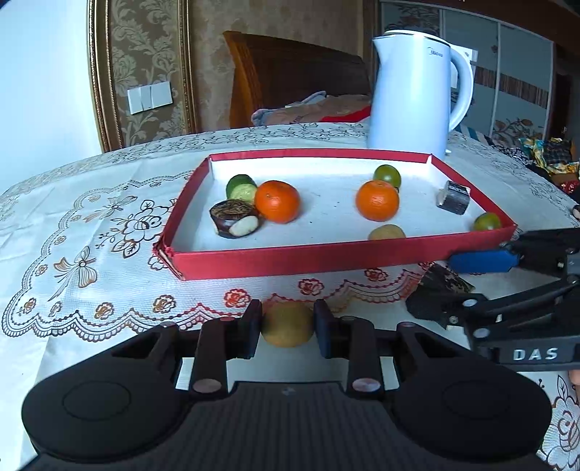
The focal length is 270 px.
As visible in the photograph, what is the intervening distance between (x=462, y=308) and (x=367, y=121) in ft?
4.518

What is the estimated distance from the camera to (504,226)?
0.713 feet

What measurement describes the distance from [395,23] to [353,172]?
3.697m

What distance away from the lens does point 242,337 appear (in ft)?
0.335

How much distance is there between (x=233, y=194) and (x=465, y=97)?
1.543ft

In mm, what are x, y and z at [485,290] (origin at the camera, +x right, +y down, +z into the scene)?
(168, 41, 182)

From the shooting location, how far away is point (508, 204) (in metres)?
0.310

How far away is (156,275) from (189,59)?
0.998m

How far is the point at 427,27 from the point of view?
2251 millimetres

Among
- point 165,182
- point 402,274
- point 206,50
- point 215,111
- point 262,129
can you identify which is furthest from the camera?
point 215,111

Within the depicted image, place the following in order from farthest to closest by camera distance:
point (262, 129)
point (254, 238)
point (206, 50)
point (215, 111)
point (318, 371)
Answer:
point (215, 111), point (206, 50), point (262, 129), point (254, 238), point (318, 371)

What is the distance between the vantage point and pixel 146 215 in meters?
0.276

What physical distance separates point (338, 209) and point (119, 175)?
0.361m

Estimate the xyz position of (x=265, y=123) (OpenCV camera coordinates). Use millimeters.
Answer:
(-90, -500, 1081)

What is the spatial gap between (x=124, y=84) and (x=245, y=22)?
741 millimetres

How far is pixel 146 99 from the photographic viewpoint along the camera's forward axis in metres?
0.757

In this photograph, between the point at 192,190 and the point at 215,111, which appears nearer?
the point at 192,190

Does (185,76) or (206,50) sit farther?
(206,50)

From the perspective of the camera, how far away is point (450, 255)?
20.5cm

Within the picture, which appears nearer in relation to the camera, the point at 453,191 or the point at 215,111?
the point at 453,191

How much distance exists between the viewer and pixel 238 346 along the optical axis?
0.101 metres

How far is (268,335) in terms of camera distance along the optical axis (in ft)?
0.444

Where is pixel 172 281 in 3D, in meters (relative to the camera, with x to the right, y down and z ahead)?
(-0.088, 0.031, 0.195)
